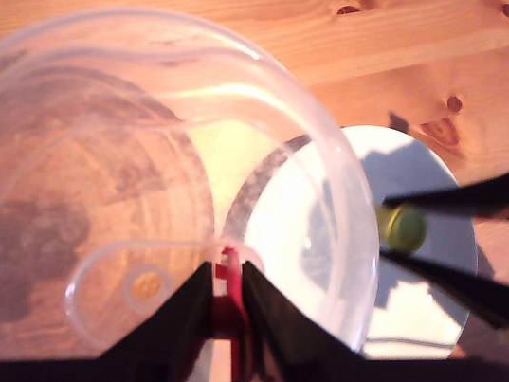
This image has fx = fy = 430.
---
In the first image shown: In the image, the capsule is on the right.
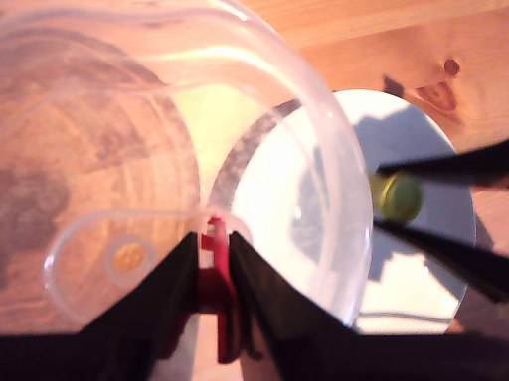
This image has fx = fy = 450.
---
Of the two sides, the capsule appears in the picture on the right.
